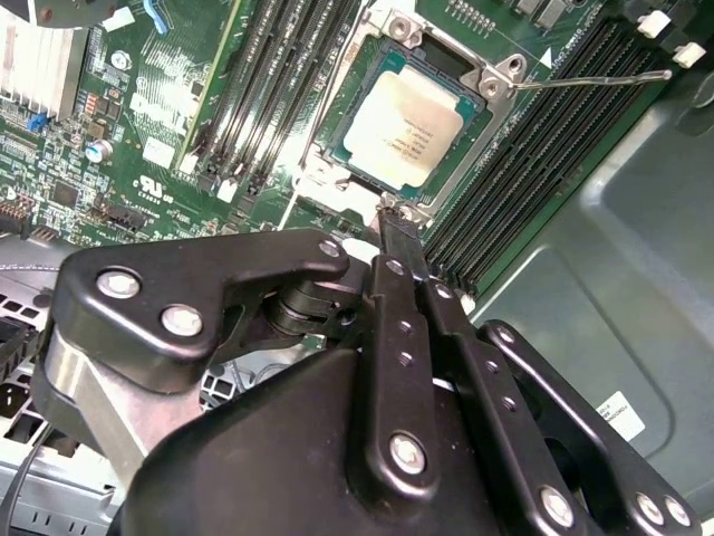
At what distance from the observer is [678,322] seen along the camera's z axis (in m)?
0.143

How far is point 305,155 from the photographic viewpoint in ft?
0.675

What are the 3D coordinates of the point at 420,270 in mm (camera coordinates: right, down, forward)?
(20, 2, 139)

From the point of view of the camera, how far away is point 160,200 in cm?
22.4

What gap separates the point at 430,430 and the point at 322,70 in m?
0.163

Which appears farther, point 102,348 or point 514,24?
point 514,24

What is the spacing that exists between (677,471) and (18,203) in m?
0.299

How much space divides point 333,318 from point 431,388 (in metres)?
0.042

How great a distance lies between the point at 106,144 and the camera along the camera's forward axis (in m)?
0.208

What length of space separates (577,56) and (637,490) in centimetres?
16.8

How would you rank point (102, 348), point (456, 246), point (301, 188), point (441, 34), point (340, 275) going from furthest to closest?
point (456, 246) → point (301, 188) → point (441, 34) → point (340, 275) → point (102, 348)

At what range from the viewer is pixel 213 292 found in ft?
0.266

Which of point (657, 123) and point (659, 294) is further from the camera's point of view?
point (657, 123)

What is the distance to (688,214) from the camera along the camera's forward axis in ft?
0.534

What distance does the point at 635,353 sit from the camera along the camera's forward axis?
0.498ft

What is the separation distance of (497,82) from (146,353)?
0.570 feet

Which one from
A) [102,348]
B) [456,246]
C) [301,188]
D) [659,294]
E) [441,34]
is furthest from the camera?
[456,246]

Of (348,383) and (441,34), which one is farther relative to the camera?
(441,34)

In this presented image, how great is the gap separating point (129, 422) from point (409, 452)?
4.2cm

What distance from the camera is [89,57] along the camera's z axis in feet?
0.618

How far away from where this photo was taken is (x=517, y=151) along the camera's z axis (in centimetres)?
20.5

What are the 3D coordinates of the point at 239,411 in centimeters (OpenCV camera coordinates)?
(-1.7, 2.2, 6.6)

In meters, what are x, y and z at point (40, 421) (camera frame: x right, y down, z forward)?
(-0.161, 0.080, 0.223)
